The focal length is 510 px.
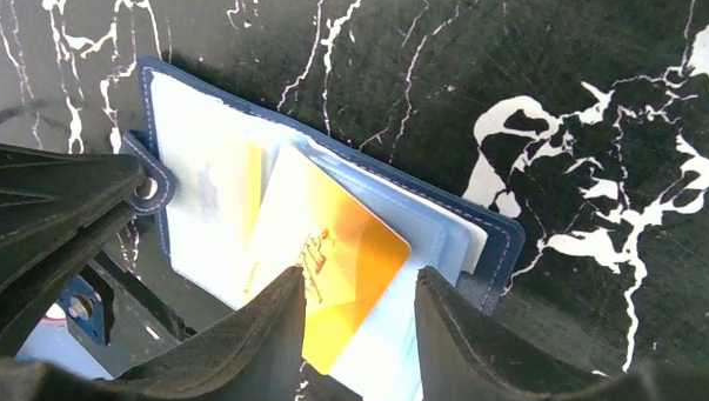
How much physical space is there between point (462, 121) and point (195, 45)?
4.14 inches

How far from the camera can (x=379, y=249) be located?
0.165m

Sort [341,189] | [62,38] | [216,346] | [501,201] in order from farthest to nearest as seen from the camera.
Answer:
[62,38], [341,189], [501,201], [216,346]

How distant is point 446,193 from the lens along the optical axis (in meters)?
0.151

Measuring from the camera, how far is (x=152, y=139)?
213 mm

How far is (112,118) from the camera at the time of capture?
0.241 metres

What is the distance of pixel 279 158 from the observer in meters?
0.173

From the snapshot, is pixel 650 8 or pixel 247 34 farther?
pixel 247 34

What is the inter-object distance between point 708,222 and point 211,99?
0.154 m

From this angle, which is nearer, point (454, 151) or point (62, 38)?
point (454, 151)

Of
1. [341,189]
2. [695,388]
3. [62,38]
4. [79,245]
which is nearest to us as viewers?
[695,388]

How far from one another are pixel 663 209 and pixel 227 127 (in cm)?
13.7

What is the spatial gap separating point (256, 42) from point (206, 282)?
0.382 feet

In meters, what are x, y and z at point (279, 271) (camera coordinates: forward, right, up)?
(0.196, -0.029, -0.027)

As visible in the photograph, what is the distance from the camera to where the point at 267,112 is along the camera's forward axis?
0.173 m

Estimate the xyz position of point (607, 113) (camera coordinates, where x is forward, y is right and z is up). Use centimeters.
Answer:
(11.7, 5.9, 2.0)

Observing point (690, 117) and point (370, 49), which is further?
point (370, 49)

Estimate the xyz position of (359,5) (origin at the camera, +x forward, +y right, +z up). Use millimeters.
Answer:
(142, 1, 54)

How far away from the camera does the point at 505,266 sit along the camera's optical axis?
144 mm

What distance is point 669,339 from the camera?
13.1cm

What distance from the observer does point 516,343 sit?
0.087 m

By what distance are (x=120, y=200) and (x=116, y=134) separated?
5.7 cm
